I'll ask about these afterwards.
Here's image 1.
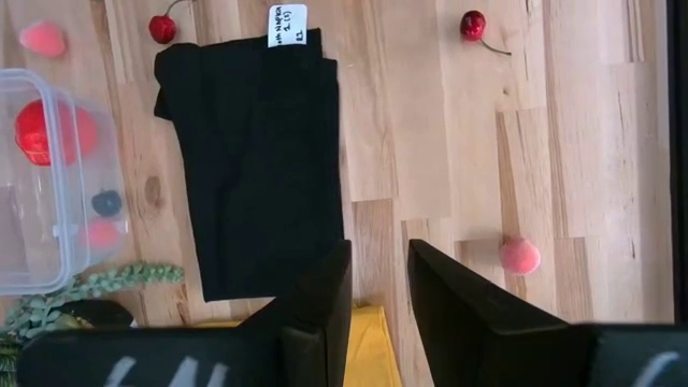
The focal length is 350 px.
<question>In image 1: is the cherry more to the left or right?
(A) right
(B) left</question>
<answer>A</answer>
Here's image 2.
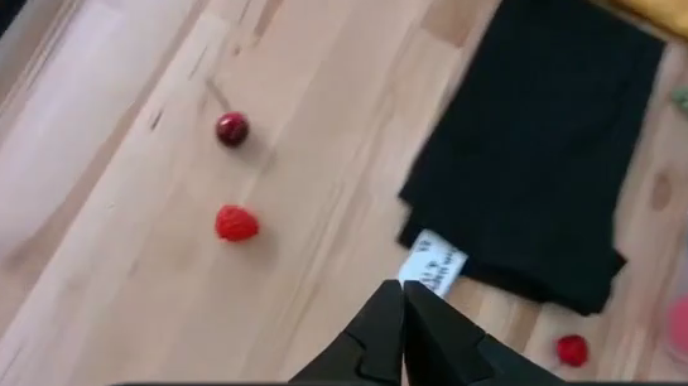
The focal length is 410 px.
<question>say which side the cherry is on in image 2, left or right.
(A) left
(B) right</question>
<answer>A</answer>
